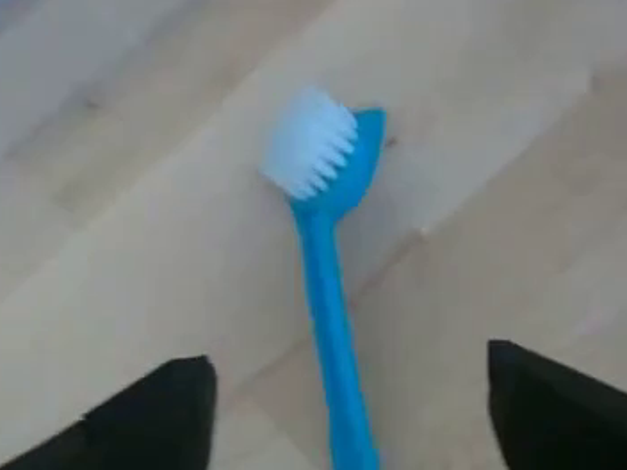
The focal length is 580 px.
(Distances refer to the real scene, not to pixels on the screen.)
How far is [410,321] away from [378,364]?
21 mm

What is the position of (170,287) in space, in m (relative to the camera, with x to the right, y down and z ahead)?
(-0.056, 0.021, 0.222)

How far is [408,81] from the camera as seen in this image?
23.0 cm

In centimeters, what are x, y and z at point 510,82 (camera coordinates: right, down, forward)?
(7.7, -6.0, 23.2)

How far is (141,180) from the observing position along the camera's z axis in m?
0.223

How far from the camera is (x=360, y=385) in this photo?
0.740 ft

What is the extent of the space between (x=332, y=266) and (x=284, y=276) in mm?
30

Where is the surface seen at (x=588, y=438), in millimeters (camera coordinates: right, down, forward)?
(35, 26, 74)

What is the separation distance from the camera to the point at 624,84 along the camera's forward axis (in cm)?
23.4

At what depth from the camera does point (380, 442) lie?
0.225m

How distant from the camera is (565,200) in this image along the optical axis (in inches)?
9.13

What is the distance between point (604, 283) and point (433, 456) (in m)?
0.097

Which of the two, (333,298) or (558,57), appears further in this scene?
(558,57)

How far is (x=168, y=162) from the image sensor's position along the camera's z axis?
22.4 centimetres

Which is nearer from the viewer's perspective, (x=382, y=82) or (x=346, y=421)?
(x=346, y=421)

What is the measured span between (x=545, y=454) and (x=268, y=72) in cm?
18.0

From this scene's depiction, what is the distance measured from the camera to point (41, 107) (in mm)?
222

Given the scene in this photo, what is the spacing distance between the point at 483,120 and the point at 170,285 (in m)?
0.139

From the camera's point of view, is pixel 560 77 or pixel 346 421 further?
pixel 560 77

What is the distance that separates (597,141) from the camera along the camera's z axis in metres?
0.233

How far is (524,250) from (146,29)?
171 millimetres
